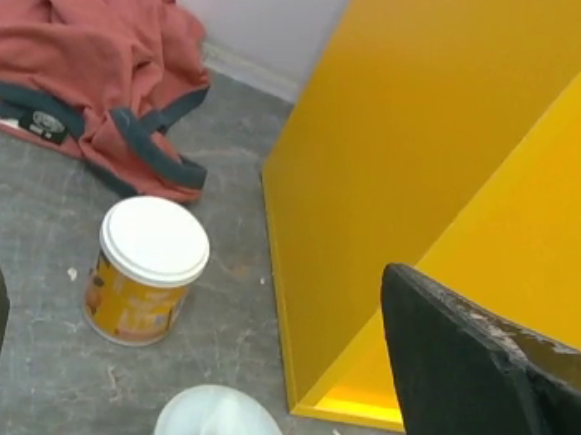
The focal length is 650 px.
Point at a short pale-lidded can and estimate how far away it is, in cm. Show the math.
Location: (151, 241)
Edge pixels: (107, 336), (174, 202)
Size in pixels = √((174 − 107)² + (336 − 202)²) = 150 px
Physical size ≈ 9.3 cm
Distance = focal length × physical size / size in pixels = 650 × 9.3 / 150 = 40.3 cm
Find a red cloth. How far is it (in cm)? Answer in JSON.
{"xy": [78, 42], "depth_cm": 51.5}
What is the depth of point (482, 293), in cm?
34.3
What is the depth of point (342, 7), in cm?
64.3
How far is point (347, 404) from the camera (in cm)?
41.9
